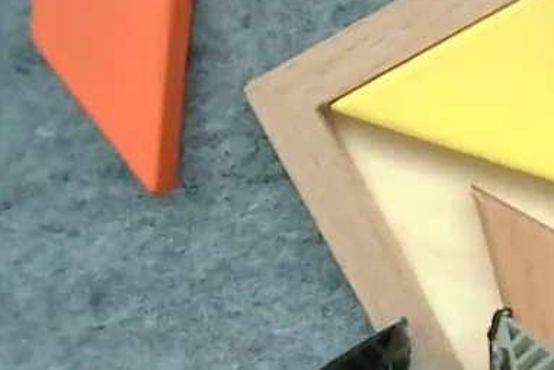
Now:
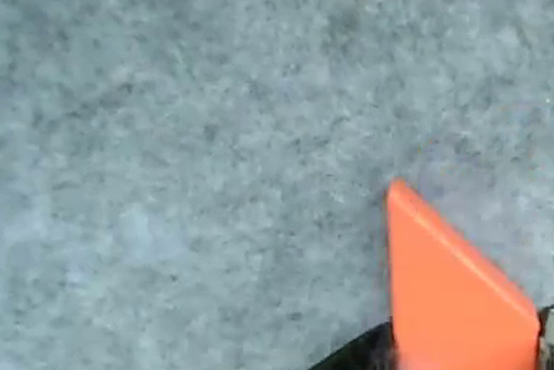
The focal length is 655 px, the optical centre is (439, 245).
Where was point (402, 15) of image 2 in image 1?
out of view
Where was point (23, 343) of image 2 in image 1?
out of view
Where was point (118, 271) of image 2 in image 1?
out of view
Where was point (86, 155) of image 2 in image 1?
out of view
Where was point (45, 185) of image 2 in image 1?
out of view
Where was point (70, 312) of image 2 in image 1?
out of view
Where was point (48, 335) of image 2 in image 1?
out of view
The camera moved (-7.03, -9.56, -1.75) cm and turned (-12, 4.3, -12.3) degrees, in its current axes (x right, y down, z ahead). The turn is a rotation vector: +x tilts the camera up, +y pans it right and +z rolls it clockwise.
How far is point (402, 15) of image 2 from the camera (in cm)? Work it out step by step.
Same point in image 1: out of view, so can't triangulate
Estimated depth ≈ 10.2 cm
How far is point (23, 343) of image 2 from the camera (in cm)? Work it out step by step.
Same point in image 1: out of view, so can't triangulate
Estimated depth ≈ 12.6 cm
